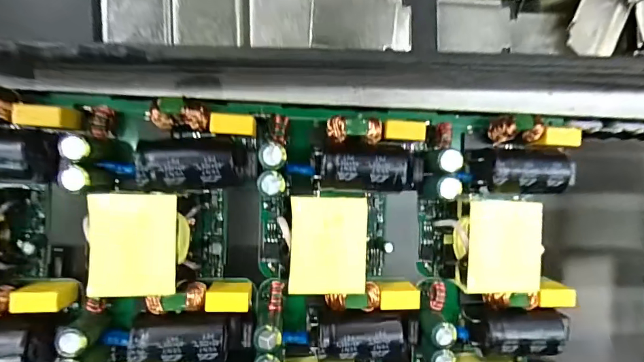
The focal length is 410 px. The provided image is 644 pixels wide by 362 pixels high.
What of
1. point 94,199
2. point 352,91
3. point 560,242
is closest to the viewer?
point 94,199

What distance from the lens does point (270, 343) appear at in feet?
0.398

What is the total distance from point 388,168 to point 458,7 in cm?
5.4

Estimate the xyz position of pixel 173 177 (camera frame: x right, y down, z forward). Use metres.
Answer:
(-0.042, -0.001, 0.117)

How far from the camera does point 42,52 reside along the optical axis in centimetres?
9.3

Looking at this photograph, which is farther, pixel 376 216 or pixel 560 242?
pixel 560 242

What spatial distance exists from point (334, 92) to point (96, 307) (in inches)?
3.84

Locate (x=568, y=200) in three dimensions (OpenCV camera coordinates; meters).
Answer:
(0.153, 0.012, 0.249)

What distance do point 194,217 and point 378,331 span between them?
0.217ft

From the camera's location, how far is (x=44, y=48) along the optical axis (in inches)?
3.67

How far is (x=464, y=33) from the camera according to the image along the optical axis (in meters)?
0.124

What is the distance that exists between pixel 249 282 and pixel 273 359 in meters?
0.026

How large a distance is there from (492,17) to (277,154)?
0.079 metres

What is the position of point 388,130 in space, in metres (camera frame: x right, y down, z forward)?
(0.021, -0.016, 0.129)

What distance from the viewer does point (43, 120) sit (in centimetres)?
11.6

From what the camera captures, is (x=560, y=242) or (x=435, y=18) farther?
(x=560, y=242)

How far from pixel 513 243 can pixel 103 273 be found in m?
0.116

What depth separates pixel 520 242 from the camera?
0.119 meters

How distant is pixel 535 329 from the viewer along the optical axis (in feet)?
0.426

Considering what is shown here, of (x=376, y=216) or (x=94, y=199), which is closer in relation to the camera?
(x=94, y=199)

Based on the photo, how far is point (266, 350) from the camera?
0.120 metres

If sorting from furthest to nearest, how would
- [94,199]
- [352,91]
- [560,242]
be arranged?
[560,242]
[352,91]
[94,199]

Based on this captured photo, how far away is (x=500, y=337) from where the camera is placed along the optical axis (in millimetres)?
127
